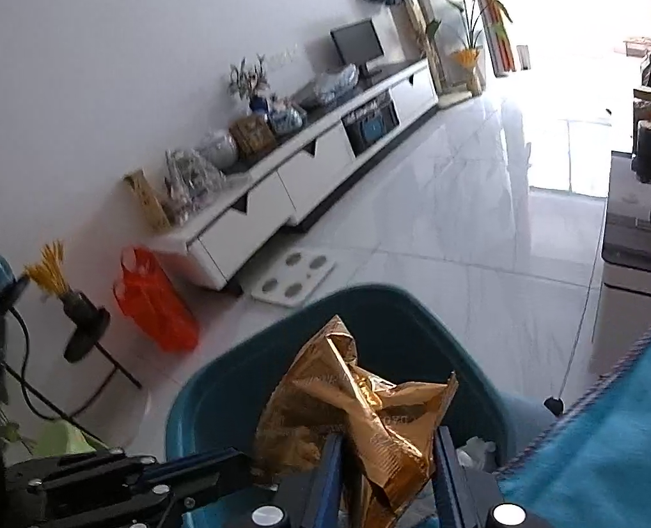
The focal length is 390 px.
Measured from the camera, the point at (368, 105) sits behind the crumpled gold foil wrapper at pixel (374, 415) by 193.6 cm.
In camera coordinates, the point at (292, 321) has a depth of 30.3 cm.
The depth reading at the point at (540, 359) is 90.3 cm.
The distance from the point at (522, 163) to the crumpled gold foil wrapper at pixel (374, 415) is 198.1 cm.
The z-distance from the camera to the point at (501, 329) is 103.1 cm.
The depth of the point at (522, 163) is 175.0 cm.
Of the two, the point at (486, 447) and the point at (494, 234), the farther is the point at (494, 234).
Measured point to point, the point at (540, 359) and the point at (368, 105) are 164.0 cm apart.
